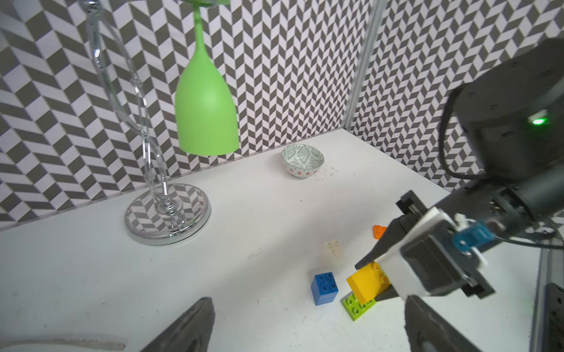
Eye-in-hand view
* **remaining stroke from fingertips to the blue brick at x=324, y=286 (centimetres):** 14.6
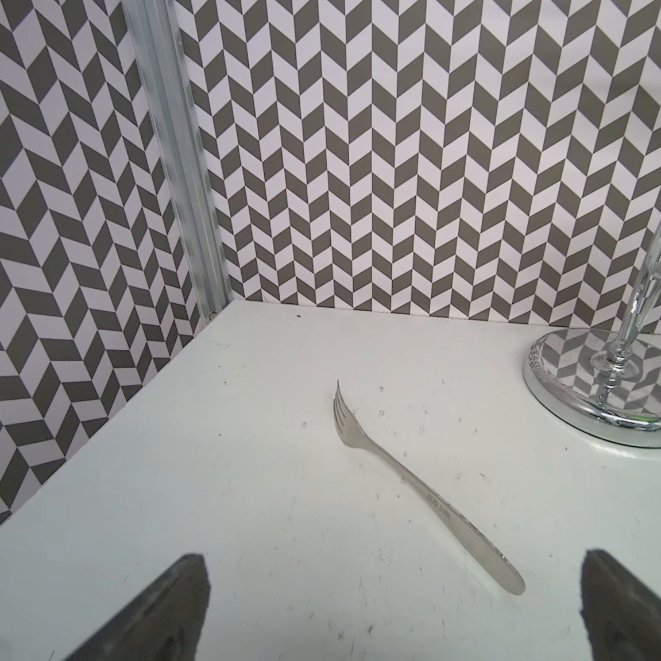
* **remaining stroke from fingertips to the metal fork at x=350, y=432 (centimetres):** 17.5
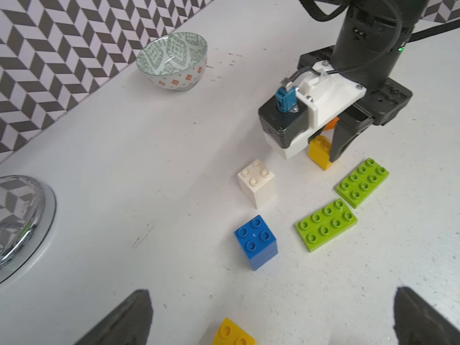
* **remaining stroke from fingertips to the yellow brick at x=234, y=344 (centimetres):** 5.7
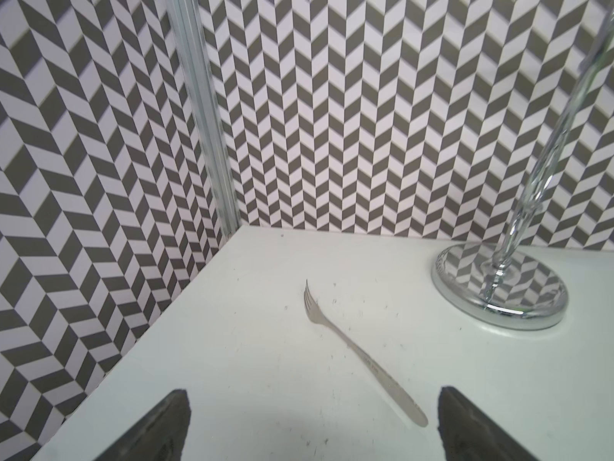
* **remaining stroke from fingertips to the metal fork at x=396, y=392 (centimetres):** 8.7
